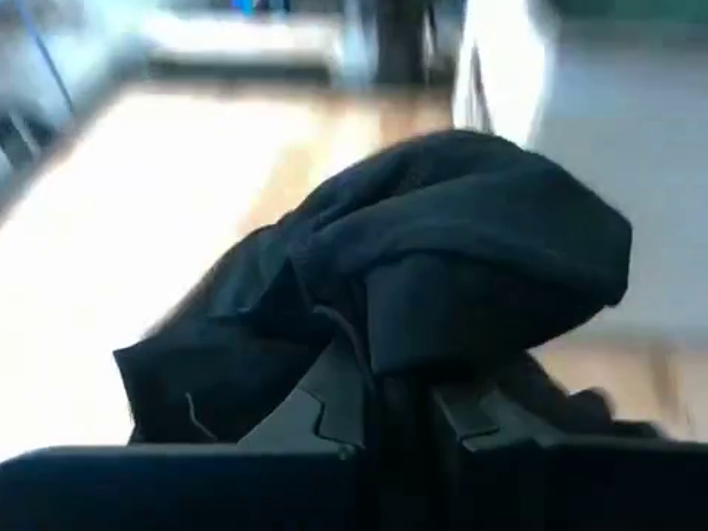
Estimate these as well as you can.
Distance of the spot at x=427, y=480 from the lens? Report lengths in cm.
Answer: approx. 7.2 centimetres
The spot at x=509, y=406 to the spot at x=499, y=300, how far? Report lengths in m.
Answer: approx. 0.027 metres
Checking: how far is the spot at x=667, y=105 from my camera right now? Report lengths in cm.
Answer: approx. 23.1 centimetres
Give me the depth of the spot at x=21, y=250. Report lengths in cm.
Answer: approx. 44.0 centimetres
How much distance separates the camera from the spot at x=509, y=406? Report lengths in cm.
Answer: approx. 6.9 centimetres
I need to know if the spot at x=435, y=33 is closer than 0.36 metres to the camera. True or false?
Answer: false
